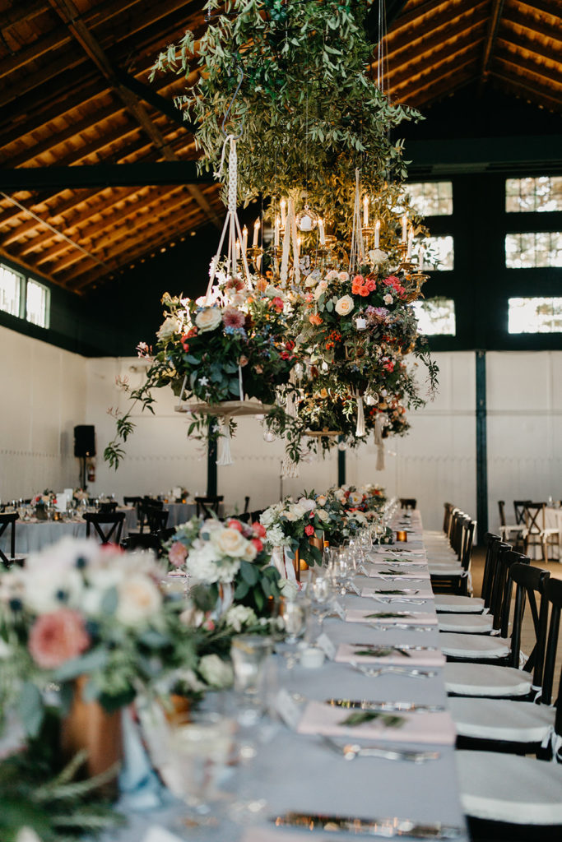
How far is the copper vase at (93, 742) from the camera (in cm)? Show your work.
Opposite edges: (80, 677), (112, 797)
True size ~ 20.5 cm
Apparent size = sqrt((112 - 80)**2 + (797 - 677)**2) = 124 px
Focal length ~ 760 px
Depth = focal length * true size / apparent size = 760 * 20.5 / 124 = 125.6 cm
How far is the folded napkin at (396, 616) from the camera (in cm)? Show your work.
Opposite edges: (344, 615), (437, 619)
True size ~ 35.0 cm
Apparent size = sqrt((437 - 344)**2 + (619 - 615)**2) = 93 px
Depth = focal length * true size / apparent size = 760 * 35.0 / 93 = 286.0 cm
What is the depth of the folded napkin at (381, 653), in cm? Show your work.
Opposite edges: (331, 653), (444, 657)
True size ~ 33.4 cm
Apparent size = sqrt((444 - 331)**2 + (657 - 653)**2) = 113 px
Depth = focal length * true size / apparent size = 760 * 33.4 / 113 = 224.6 cm
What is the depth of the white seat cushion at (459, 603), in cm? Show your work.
Opposite edges: (434, 603), (484, 604)
True size ~ 31.2 cm
Apparent size = sqrt((484 - 434)**2 + (604 - 603)**2) = 50 px
Depth = focal length * true size / apparent size = 760 * 31.2 / 50 = 474.2 cm
